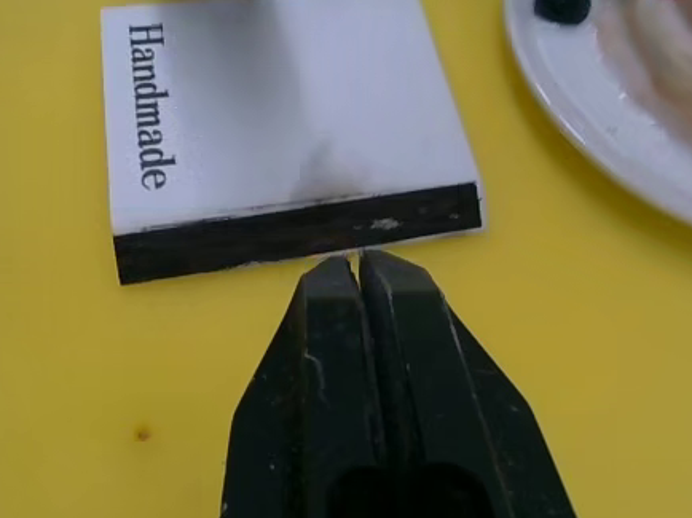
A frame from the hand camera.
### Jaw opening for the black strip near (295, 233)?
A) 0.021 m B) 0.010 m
B)

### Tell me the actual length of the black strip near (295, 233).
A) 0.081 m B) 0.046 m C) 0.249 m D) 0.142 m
A)

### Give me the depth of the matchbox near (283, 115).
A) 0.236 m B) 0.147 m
B)

